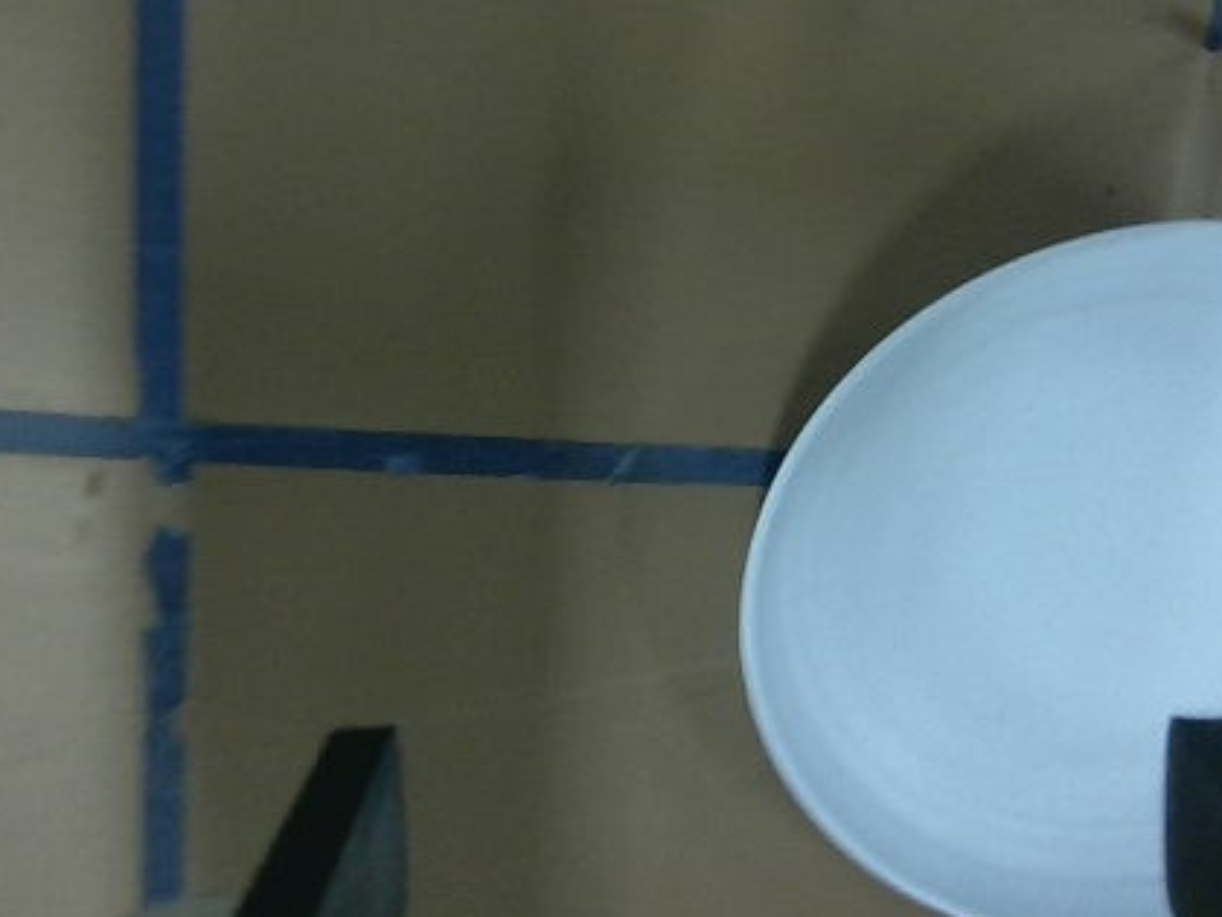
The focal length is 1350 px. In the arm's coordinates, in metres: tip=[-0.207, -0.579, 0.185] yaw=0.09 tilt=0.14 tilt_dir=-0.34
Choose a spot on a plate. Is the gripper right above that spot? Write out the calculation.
Plate: pixel (1173, 467)
Where the gripper would land: (632, 388)
Error right in the picture ≈ 0.142 m
Error up in the picture ≈ -0.027 m
Picture right, in the arm's axes = (cos(yaw), sin(yaw)) = (cos(0.09), sin(0.09)) = (0.996, 0.090)
Picture up, in the arm's axes = (-sin(yaw), cos(yaw)) = (-0.090, 0.996)
Move = error right × picture right + error up × picture up = 0.142 × (0.996, 0.090) + (-0.027) × (-0.090, 0.996) = (0.144, -0.014) m
Goal = tip + move = (-0.207, -0.579) + (0.144, -0.014) = (-0.063, -0.593) m
Length of the move = √(0.144² + (-0.014)²) = 0.145 m
Lined up (within 0.02 m)? 0.145 ≥ 0.02, so no
